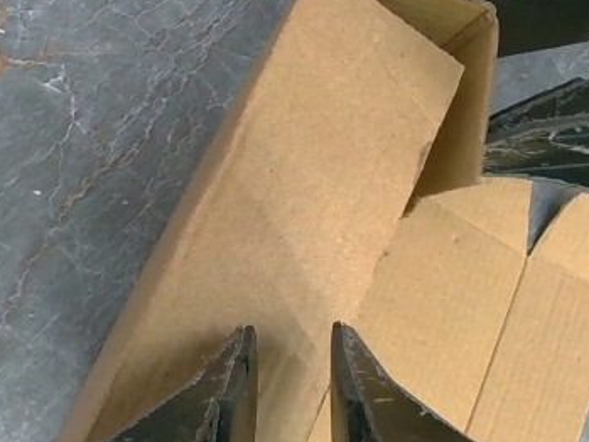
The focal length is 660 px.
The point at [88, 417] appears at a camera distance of 14.5cm.
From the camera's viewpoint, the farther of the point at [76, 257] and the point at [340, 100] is the point at [76, 257].
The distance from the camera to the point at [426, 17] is 18.7cm.
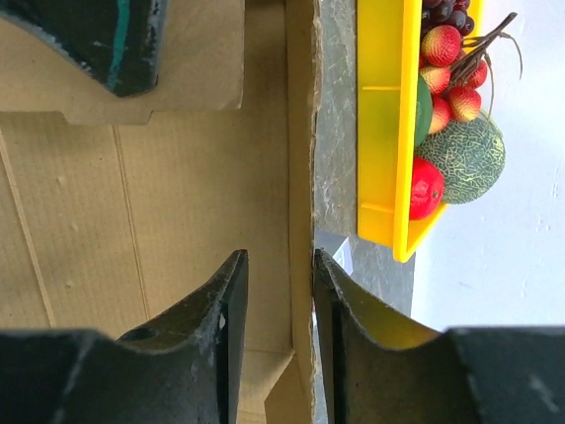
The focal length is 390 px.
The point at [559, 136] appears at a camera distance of 51.4cm.
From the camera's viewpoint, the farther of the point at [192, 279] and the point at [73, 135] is the point at [192, 279].
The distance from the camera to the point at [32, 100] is 12.2cm.
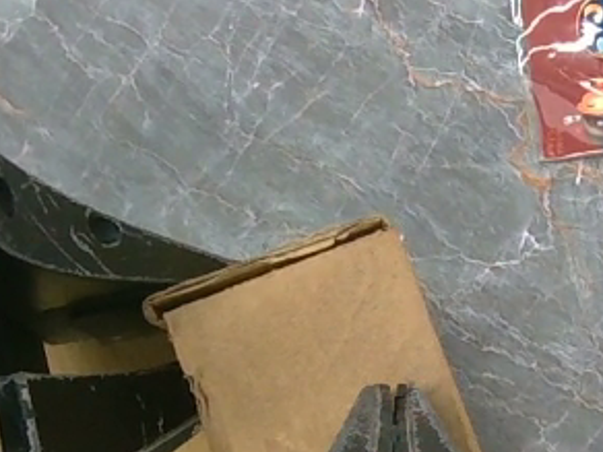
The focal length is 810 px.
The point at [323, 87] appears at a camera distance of 26.6cm.
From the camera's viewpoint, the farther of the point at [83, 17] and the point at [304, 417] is the point at [83, 17].
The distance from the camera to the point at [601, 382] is 22.9cm.
